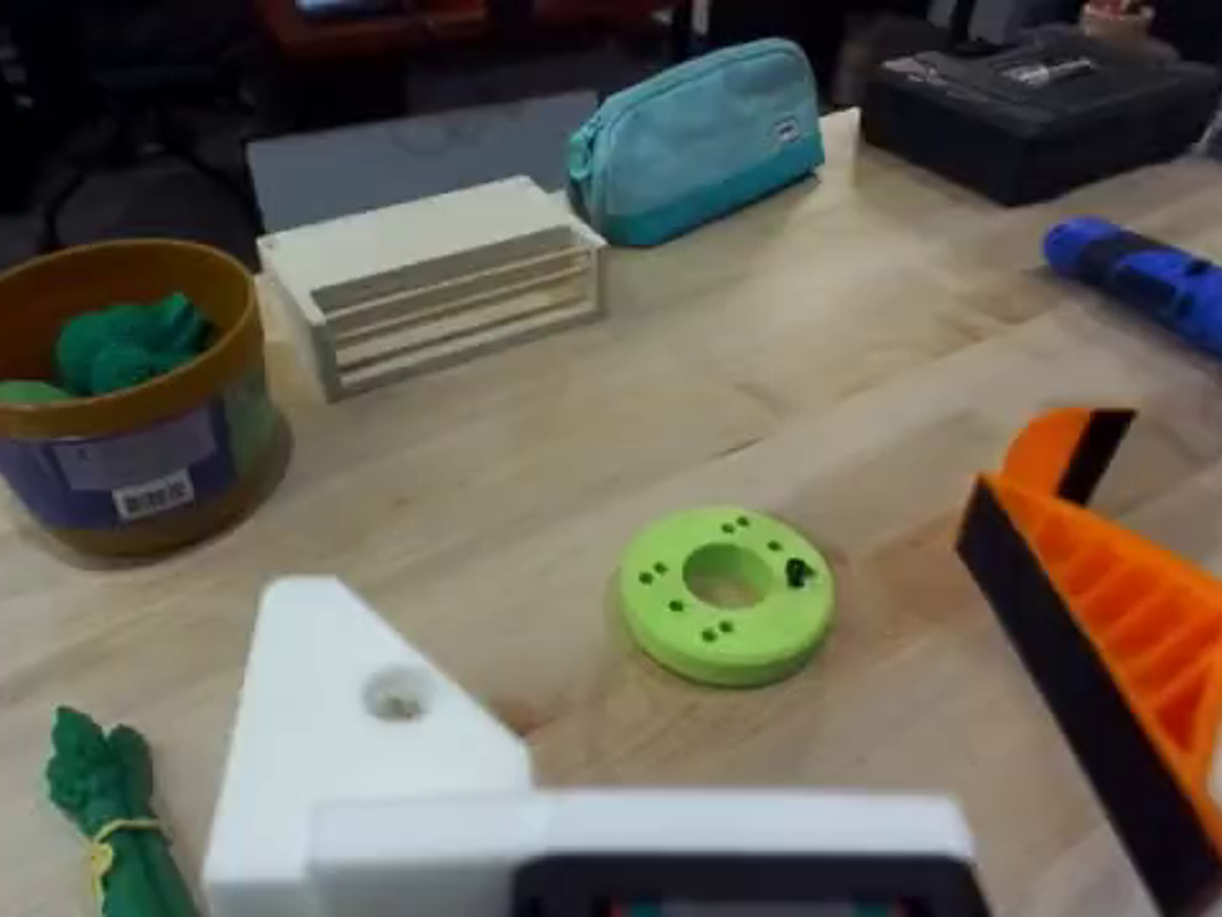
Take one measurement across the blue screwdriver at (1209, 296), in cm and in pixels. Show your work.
Physical span ≈ 4.4 cm
Edges: (1192, 341), (1221, 267)
Span in the image = √((1221 − 1192)² + (341 − 267)²) = 79 px
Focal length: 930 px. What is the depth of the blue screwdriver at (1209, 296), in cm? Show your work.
Distance from the camera = focal length × physical span / span in the image = 930 × 4.4 / 79 = 51.8 cm
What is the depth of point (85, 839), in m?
0.331
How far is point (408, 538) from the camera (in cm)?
44.1
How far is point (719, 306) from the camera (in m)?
0.592
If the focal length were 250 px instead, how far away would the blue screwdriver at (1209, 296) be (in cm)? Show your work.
Distance from the camera = focal length × physical span / span in the image = 250 × 4.4 / 79 = 13.9 cm
